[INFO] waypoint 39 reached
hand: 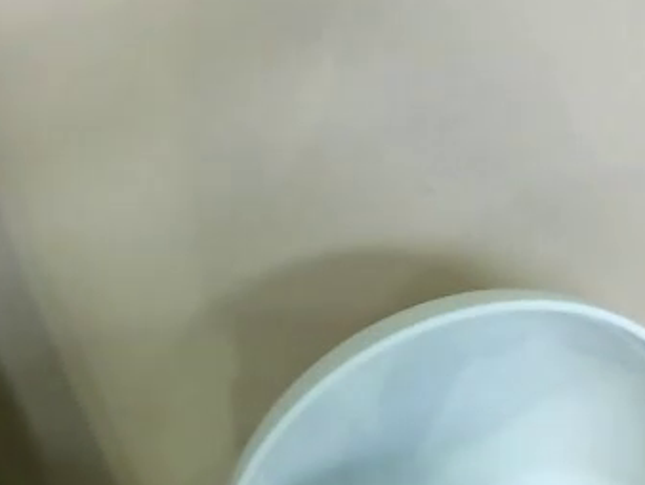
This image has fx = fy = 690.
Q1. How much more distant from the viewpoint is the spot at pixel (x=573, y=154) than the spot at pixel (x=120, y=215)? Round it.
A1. ~0.03 m

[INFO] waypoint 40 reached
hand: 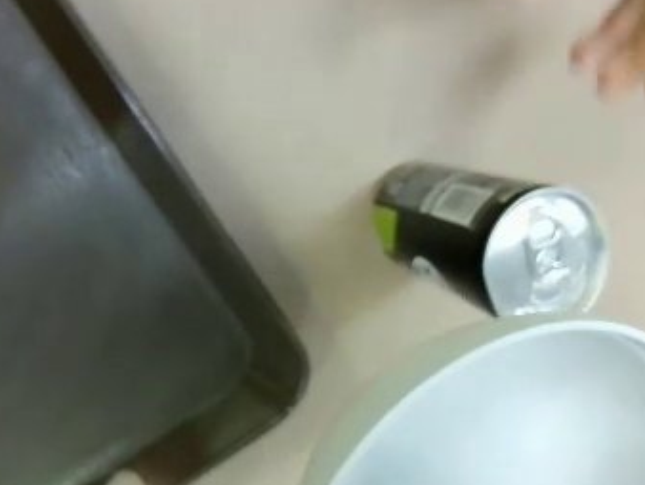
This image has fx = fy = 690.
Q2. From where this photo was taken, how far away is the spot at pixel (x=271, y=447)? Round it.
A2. ~0.35 m

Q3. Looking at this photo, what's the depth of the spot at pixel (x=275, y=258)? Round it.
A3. ~0.33 m

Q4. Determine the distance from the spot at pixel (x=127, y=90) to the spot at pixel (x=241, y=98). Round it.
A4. ~0.05 m

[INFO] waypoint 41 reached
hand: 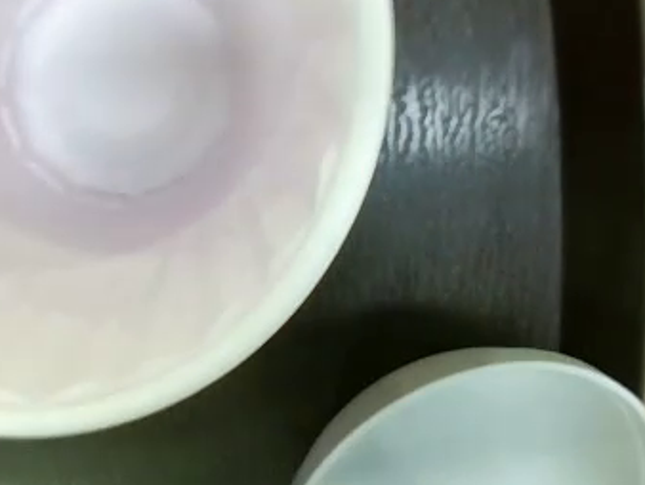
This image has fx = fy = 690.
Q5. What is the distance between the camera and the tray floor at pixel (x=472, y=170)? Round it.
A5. ~0.21 m

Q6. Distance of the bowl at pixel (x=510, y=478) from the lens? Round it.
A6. ~0.21 m

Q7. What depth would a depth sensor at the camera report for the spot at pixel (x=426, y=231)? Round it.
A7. ~0.21 m

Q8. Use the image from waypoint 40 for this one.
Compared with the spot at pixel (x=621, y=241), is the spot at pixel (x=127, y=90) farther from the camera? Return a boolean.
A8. false

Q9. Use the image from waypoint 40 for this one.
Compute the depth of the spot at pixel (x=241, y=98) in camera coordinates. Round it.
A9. ~0.31 m

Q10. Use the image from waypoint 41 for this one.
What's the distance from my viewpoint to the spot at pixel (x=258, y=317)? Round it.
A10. ~0.11 m

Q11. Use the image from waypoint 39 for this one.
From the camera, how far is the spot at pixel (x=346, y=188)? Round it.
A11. ~0.16 m

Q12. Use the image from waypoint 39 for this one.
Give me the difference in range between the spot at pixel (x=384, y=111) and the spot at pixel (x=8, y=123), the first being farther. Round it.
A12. ~0.02 m

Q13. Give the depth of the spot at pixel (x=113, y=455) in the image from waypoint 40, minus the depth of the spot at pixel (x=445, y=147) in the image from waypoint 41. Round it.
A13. 0.12 m

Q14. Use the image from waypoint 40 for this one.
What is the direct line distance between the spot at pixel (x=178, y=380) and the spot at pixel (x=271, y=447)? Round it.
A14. ~0.06 m

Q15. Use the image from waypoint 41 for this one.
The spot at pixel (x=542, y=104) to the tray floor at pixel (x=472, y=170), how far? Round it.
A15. ~0.03 m

